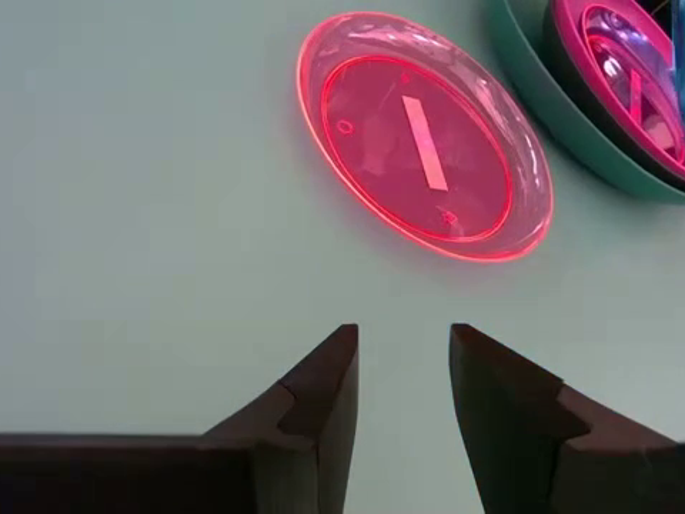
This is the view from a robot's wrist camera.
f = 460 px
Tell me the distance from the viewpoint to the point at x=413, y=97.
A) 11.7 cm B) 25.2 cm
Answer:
B
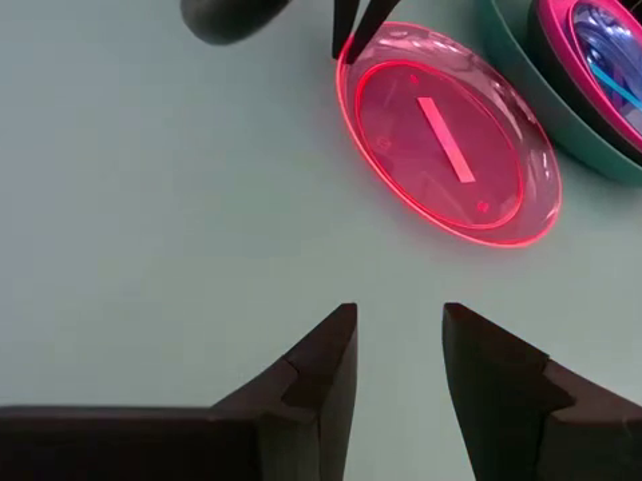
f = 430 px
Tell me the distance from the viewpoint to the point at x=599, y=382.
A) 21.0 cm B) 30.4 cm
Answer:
A
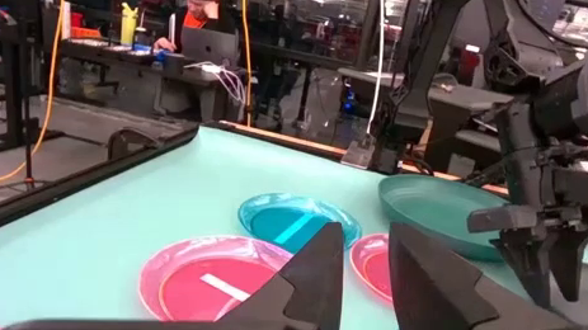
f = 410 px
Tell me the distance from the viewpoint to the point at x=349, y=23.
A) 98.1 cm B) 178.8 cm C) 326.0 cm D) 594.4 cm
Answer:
C
